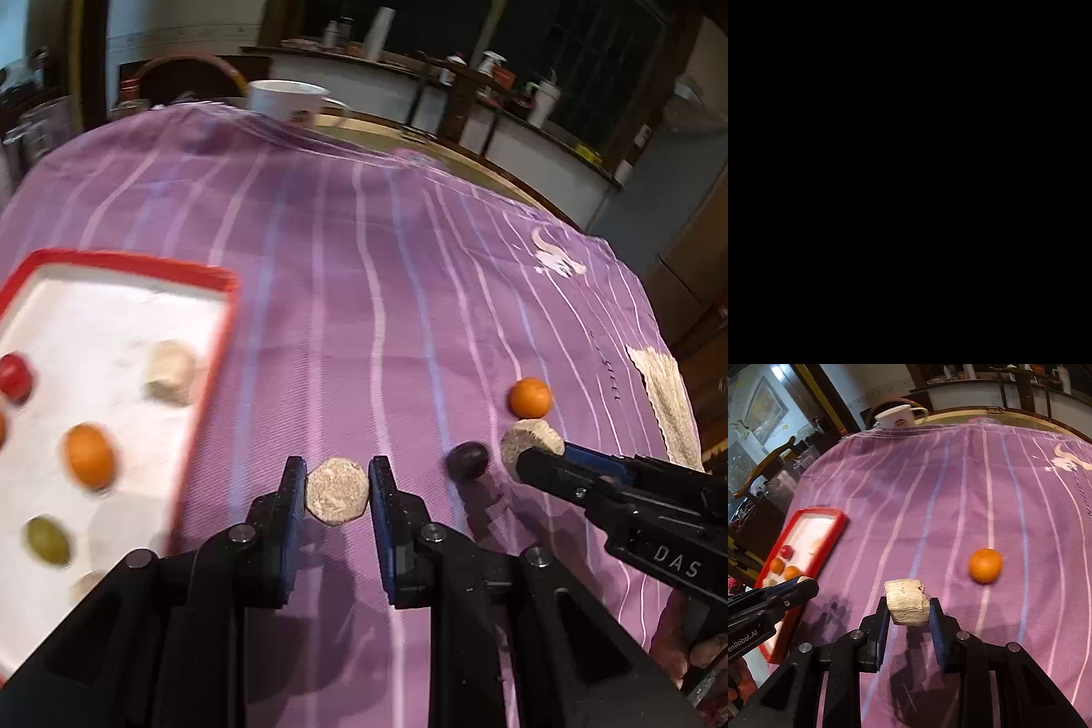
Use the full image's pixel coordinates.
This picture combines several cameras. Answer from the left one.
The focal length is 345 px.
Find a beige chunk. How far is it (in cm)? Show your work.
Pixel: (338, 490)
Edges: (337, 456), (337, 526)
Size in pixels = 526 - 456 = 70 px
Physical size ~ 2.3 cm
Distance from the camera = focal length * physical size / size in pixels = 345 * 2.3 / 70 = 11.3 cm
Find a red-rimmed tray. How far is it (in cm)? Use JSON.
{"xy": [77, 258], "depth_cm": 20.1}
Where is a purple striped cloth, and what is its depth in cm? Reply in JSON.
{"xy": [339, 279], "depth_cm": 27.2}
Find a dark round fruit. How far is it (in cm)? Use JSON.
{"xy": [467, 460], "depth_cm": 19.4}
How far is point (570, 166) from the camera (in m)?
1.167
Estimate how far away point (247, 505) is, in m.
0.166
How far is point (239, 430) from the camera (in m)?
0.189
